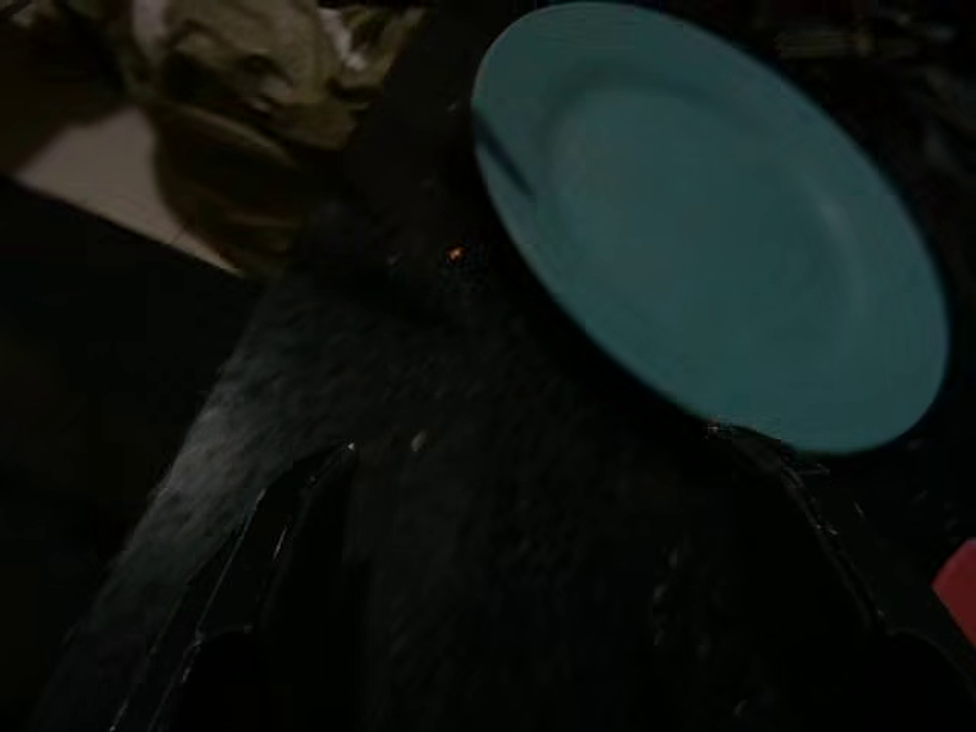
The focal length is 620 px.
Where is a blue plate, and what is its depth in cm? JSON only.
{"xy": [719, 229], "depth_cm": 22.9}
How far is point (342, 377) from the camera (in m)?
0.152
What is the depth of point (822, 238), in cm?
25.2
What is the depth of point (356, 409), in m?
0.149
